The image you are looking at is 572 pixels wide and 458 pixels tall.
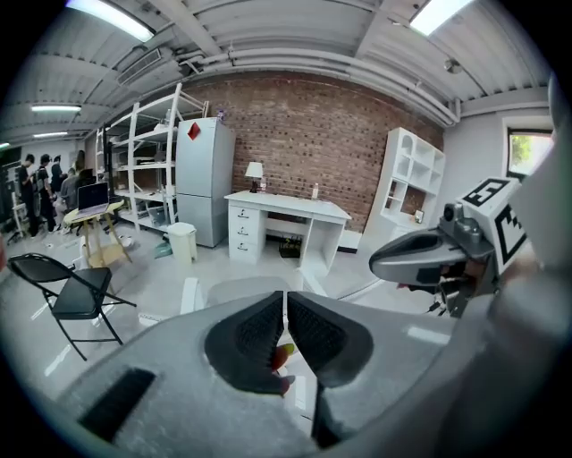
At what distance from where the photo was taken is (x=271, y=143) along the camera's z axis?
1.628 metres

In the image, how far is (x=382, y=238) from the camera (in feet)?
4.616

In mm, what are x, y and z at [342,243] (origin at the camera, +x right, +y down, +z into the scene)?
(916, 282, 2026)

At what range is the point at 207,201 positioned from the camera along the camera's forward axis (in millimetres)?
1365

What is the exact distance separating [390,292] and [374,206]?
3.761 ft

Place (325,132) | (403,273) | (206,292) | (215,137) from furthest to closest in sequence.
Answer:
(325,132), (215,137), (206,292), (403,273)

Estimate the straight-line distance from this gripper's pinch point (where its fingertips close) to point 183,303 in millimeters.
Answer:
527

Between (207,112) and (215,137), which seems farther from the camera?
(207,112)

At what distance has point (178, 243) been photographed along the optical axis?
114.5 cm

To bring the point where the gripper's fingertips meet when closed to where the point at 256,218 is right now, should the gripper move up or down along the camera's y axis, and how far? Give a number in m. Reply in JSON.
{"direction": "up", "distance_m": 0.125}

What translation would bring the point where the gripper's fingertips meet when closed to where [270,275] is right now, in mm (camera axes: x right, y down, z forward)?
(-161, 470, 1244)

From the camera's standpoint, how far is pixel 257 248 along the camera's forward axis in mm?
1442

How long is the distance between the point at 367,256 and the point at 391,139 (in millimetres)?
1618

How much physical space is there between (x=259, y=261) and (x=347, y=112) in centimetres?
224.5

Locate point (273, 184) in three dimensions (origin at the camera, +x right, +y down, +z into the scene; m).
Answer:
(-0.153, -0.574, 1.816)

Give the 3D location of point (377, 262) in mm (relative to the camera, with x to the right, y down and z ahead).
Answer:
(103, 41, 130)

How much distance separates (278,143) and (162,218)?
1.883 metres

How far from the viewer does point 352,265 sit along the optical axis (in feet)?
5.713

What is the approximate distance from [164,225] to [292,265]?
1.828 metres

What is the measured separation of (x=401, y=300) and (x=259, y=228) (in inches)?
70.74

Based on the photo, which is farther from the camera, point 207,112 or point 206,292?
point 207,112

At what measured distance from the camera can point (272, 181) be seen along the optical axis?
1.800 m

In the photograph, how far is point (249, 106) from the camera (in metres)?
1.457

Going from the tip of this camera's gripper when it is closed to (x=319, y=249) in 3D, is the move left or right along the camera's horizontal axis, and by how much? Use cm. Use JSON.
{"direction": "right", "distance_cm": 48.1}

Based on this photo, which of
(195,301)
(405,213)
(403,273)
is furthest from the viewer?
(405,213)

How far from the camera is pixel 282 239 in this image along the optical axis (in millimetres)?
2044

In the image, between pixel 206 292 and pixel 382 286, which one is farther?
pixel 382 286
